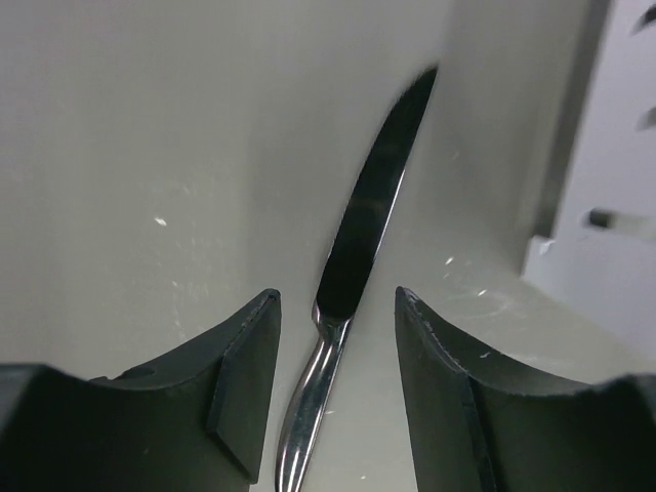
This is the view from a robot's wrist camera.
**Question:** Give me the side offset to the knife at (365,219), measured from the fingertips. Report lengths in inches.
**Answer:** Best guess: 0.5 inches to the right.

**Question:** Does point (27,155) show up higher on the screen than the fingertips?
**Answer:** Yes.

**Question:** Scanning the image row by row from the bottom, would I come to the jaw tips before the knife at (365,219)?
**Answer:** Yes.

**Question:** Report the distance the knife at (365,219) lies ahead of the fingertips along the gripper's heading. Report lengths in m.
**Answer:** It's 0.040 meters.

